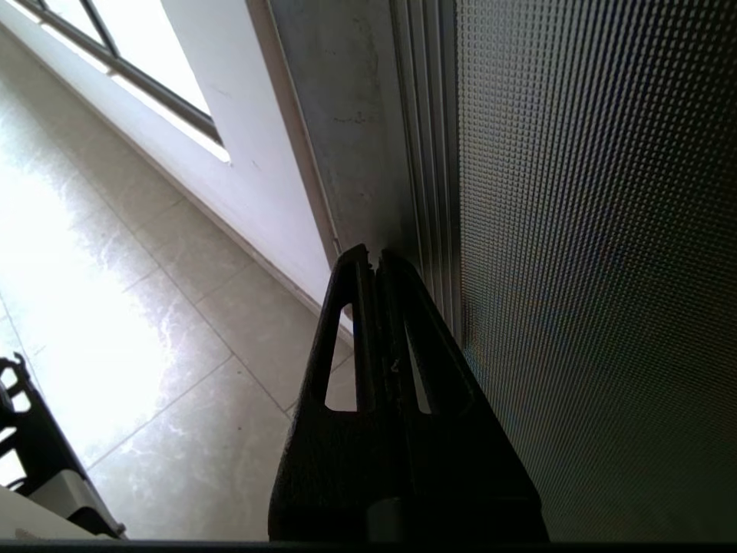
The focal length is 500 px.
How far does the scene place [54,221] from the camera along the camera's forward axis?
2332 mm

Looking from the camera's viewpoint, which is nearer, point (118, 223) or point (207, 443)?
point (207, 443)

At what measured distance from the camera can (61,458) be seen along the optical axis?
21.54 inches

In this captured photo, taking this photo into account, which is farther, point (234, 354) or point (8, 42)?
point (8, 42)

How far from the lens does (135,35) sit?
1.70 m

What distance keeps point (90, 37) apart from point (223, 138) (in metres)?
1.49

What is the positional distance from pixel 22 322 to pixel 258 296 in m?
1.05

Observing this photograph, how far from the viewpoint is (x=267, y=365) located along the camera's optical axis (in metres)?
1.61

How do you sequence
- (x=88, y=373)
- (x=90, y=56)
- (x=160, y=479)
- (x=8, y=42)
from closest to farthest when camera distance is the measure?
1. (x=160, y=479)
2. (x=88, y=373)
3. (x=90, y=56)
4. (x=8, y=42)

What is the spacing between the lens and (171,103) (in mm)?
1734

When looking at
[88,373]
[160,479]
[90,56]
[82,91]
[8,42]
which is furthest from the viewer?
[8,42]

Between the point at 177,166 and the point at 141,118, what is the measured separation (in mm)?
274

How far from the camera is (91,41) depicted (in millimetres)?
2245

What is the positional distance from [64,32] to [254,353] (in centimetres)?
207.1

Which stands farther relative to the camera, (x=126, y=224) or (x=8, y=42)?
(x=8, y=42)

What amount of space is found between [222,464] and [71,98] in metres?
2.83

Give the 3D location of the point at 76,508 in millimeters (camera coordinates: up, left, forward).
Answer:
(-239, 302, 489)

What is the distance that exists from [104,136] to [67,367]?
1.54 meters

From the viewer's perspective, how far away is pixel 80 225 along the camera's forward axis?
227.3 cm

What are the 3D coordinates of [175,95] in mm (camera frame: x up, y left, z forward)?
(648, 694, 1738)

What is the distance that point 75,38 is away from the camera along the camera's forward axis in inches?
92.44

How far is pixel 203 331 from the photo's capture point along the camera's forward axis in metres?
1.75

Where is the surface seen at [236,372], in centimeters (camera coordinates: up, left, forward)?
(-31.8, 43.6, 161.3)
